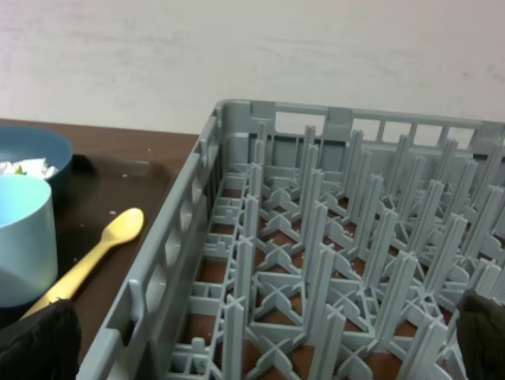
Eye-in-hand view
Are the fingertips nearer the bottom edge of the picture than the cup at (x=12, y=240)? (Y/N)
Y

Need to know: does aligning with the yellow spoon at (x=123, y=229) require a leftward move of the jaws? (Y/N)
Y

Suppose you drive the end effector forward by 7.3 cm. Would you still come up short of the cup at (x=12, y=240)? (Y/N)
Y

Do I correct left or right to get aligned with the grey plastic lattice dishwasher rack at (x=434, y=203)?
right

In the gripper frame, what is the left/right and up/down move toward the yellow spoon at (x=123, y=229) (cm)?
left by 13.6 cm, then down by 12.0 cm

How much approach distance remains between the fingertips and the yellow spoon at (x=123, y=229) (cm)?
25.4 cm

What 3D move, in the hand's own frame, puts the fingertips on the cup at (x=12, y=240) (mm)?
left by 172 mm, then down by 70 mm, then forward by 152 mm

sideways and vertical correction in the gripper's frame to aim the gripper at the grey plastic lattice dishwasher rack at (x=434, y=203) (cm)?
right by 15.4 cm, then down by 8.2 cm

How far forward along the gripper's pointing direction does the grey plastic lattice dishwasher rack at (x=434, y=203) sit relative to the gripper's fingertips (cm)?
23.7 cm

